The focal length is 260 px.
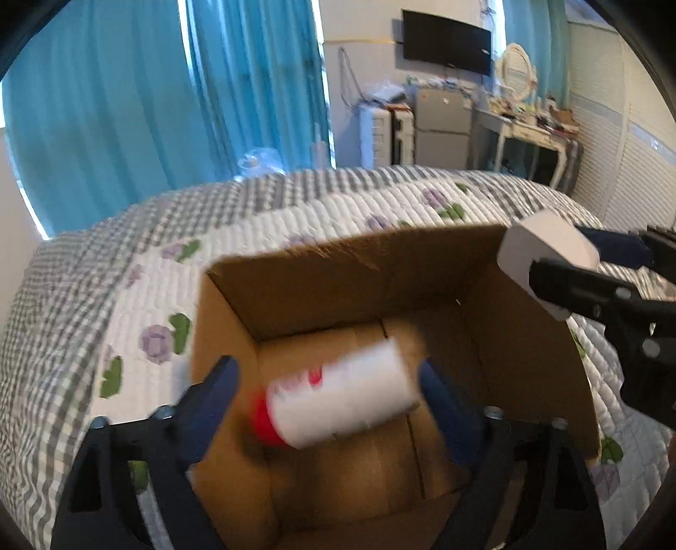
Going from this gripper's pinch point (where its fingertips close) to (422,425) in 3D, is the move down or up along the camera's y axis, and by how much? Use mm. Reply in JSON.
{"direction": "down", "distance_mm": 78}

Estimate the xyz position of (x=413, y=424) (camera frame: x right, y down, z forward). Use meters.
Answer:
(0.070, 0.111, 0.186)

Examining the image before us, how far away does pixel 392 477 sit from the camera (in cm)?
15.9

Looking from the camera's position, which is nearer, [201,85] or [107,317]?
[107,317]

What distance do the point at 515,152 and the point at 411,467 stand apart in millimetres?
2447

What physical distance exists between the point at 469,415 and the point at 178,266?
0.339 metres

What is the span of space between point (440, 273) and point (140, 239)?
41.8cm

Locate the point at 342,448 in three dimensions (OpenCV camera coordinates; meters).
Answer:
(0.011, 0.126, 0.178)

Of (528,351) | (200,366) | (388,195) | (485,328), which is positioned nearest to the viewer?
(200,366)

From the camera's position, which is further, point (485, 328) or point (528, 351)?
point (485, 328)

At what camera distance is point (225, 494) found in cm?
9.1

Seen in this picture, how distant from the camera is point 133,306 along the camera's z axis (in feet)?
0.807

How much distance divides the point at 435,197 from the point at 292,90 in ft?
6.037

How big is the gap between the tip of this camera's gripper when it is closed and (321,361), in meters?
0.095

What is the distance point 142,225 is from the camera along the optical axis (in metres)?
0.359

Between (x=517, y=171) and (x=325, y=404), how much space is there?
2.251 m

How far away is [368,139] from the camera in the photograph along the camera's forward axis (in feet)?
4.938

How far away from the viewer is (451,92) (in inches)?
45.27

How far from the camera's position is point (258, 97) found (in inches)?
59.95

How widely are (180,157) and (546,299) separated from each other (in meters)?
1.761

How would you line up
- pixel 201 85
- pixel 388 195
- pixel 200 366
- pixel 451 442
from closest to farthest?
pixel 451 442, pixel 200 366, pixel 388 195, pixel 201 85

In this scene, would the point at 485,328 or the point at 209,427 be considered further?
the point at 485,328

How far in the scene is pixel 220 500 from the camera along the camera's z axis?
84 mm

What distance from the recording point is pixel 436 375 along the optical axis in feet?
0.310

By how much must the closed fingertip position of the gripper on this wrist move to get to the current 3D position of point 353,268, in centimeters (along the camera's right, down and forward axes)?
(1.7, -4.8, 3.9)

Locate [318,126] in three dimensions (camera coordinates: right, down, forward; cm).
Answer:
(-7.4, -126.9, 174.6)

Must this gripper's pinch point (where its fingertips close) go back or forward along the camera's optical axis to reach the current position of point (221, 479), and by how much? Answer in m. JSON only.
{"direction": "back", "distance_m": 0.037}
